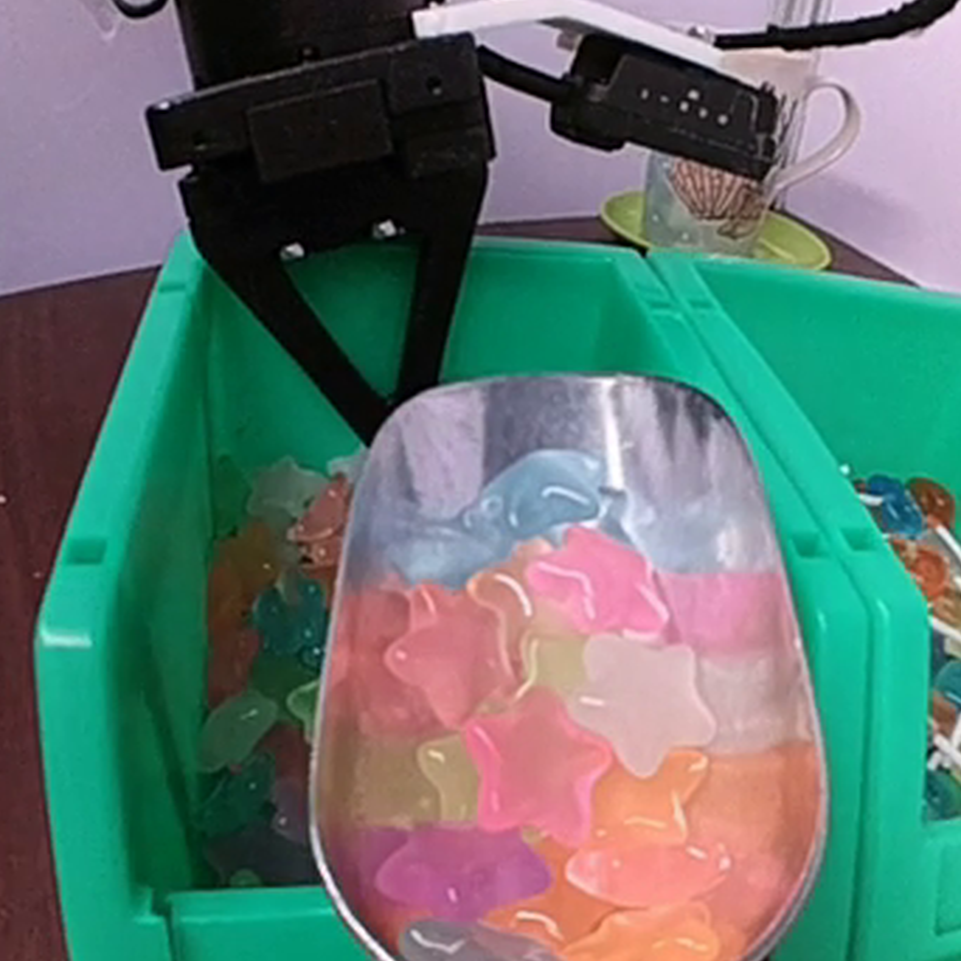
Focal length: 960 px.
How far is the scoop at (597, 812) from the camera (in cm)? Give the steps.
True size ≈ 5.4 cm
Edge pixels: (313, 812), (824, 812)
Apparent size = 824 − 313 = 511 px
Distance from the camera = focal length × true size ÷ apparent size = 960 × 5.4 ÷ 511 = 10.1 cm
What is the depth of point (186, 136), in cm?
15.8
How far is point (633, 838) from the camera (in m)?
0.098
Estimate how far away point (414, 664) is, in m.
0.110
